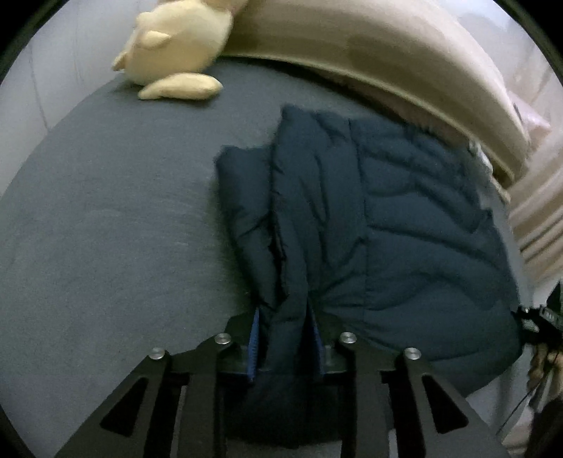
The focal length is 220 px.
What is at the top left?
It is a plush toy, only partly in view.
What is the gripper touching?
a dark piece of clothing
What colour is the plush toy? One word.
yellow
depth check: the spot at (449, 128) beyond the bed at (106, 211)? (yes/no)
Yes.
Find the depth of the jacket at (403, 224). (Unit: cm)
I'd estimate 15.2 centimeters.
